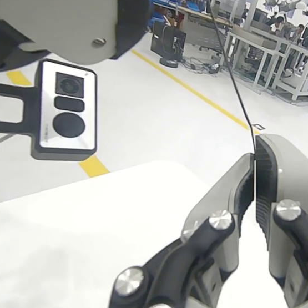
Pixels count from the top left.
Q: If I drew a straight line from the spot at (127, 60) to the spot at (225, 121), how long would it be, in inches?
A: About 62.6 in.
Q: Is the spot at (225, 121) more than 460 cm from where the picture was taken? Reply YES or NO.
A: NO
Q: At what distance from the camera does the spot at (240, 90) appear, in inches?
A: Roughly 132.2 in.
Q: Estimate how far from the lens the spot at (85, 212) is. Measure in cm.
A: Roughly 44.3 cm.
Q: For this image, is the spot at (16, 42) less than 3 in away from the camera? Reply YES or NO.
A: NO
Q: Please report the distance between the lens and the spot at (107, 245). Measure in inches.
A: It's about 15.5 in away.
